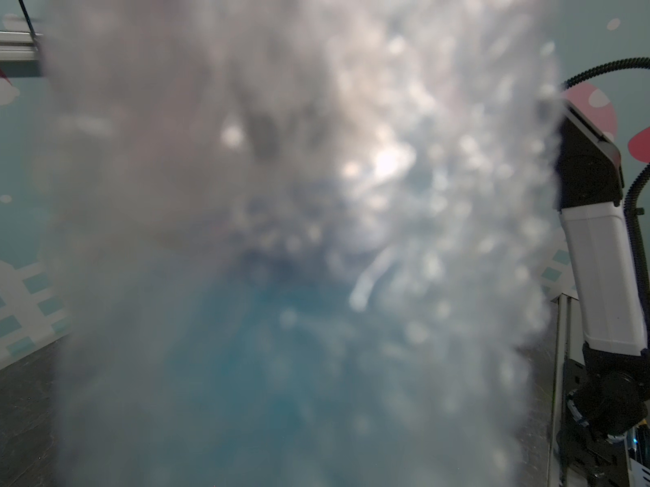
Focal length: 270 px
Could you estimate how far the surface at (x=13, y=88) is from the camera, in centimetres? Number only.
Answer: 34.1
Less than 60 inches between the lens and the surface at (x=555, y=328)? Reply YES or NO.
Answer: YES
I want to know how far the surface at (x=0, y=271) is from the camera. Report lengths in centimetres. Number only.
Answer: 39.6
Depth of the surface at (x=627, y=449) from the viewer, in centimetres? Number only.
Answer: 43.0
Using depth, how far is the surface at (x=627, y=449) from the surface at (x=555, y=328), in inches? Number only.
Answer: 8.5
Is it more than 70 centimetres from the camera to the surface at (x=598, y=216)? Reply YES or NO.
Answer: NO
